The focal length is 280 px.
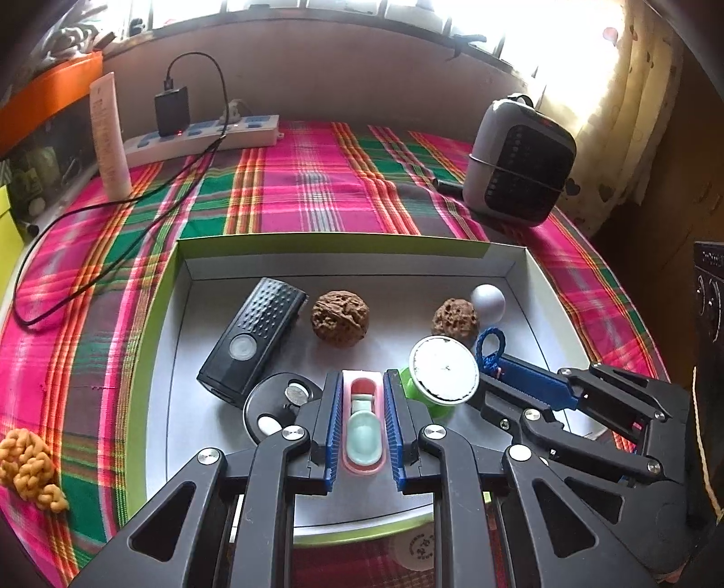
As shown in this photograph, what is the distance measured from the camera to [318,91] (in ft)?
1.236

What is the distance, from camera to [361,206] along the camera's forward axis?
23.6 centimetres

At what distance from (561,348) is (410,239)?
0.127m

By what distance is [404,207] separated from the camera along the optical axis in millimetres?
249

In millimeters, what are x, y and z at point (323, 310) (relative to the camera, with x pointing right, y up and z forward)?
(-19, -1, 137)

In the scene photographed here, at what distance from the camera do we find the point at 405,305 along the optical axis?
0.570 ft

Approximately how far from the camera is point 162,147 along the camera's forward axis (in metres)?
0.247

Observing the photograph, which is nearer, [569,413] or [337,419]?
[337,419]

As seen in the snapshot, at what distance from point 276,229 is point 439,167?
0.257 m

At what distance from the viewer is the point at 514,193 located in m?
0.236

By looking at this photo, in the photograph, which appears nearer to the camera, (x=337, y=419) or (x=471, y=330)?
(x=337, y=419)

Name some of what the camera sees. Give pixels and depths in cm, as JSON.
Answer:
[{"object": "pink clip", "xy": [362, 430], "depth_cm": 10.1}, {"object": "tray", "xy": [516, 267], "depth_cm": 19.5}]

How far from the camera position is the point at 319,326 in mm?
137

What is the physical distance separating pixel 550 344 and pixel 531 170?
0.173 metres

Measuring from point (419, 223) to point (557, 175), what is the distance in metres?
0.167

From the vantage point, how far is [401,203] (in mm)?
253

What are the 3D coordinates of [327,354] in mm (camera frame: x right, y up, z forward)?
(-18, -25, 145)

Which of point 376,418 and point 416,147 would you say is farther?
point 416,147
